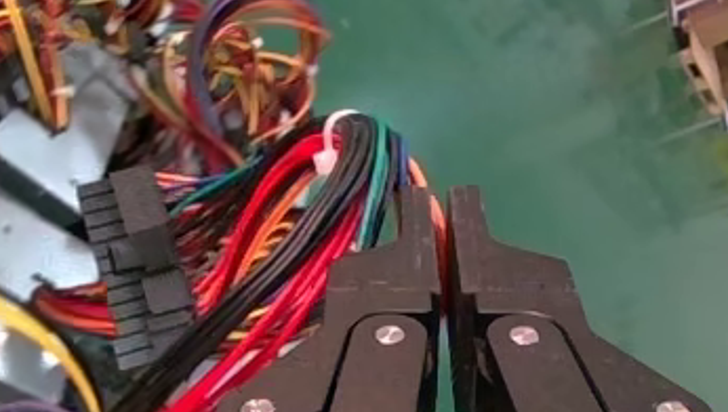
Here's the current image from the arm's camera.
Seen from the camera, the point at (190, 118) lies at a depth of 49.3 cm.
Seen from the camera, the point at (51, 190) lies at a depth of 46.7 cm.
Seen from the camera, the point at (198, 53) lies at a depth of 47.1 cm.
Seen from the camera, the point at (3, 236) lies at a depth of 44.6 cm.
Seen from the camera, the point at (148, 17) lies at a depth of 49.7 cm.
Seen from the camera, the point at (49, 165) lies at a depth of 46.8 cm.
